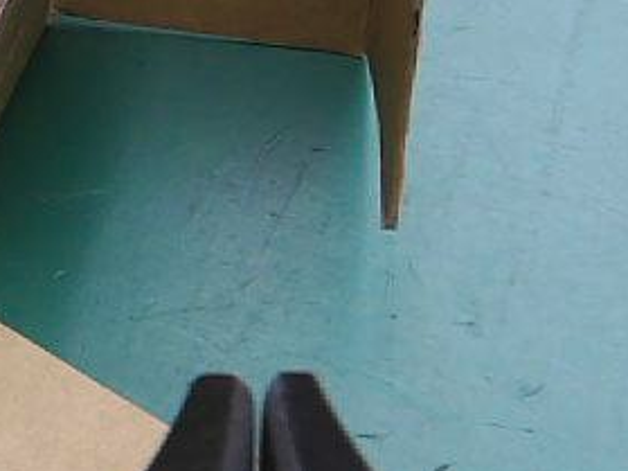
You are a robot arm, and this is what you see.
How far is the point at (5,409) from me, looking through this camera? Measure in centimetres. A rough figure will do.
28 cm.
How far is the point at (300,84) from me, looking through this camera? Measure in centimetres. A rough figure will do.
34 cm.
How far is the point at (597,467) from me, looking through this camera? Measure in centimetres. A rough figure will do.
28 cm.
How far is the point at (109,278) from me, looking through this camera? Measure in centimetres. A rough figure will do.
30 cm.
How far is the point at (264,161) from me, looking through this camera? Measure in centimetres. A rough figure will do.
33 cm.
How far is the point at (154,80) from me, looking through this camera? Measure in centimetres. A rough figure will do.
34 cm.
